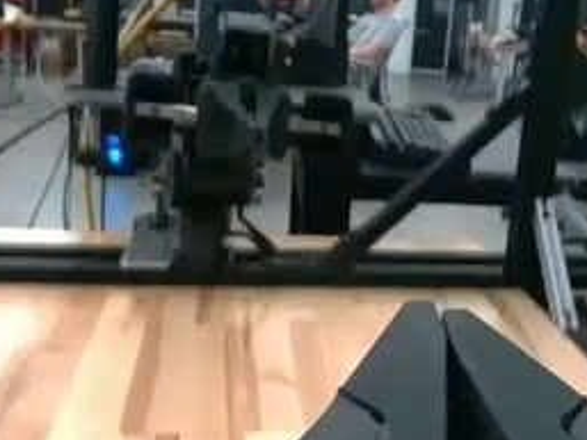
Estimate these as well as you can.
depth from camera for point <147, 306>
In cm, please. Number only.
65.9
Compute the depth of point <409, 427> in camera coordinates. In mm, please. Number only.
69
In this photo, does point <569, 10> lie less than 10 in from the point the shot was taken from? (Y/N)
N.
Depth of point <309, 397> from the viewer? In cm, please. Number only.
52.9
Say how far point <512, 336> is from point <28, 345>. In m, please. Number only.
0.393
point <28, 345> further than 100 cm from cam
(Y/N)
N.
